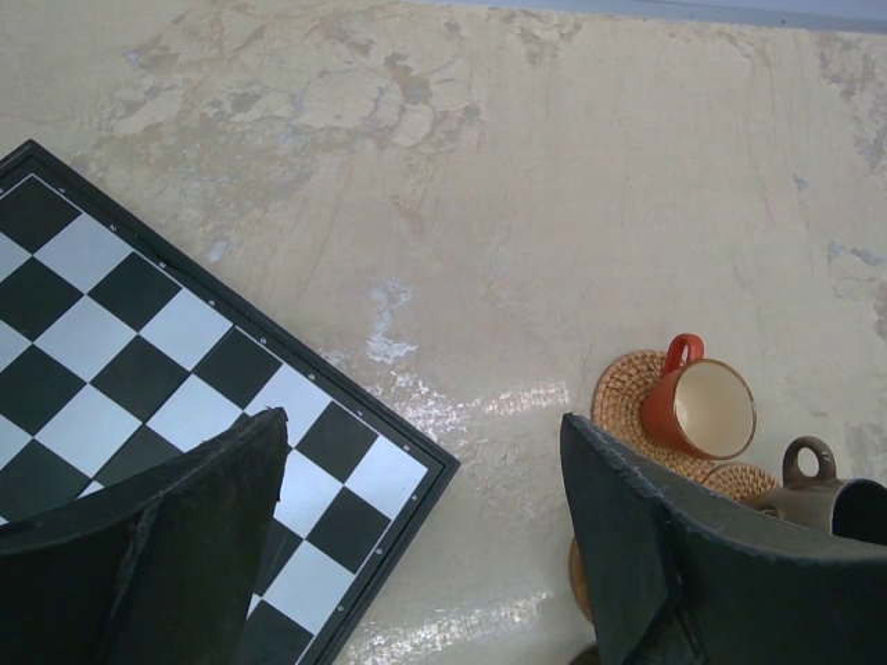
Which half of the photo should I crop off to keep the part of the woven coaster located at (627, 381), right or left?
1: right
2: left
=> 2
Measured horizontally, which side edge of the photo is a longer distance from the chessboard located at (133, 359): right or left?
1: left
2: right
=> 2
Suppose you stand behind the camera facing the same way. Which shoulder, left or right, is the woven coaster located at (627, 381) farther from?
1: right
2: left
=> 2
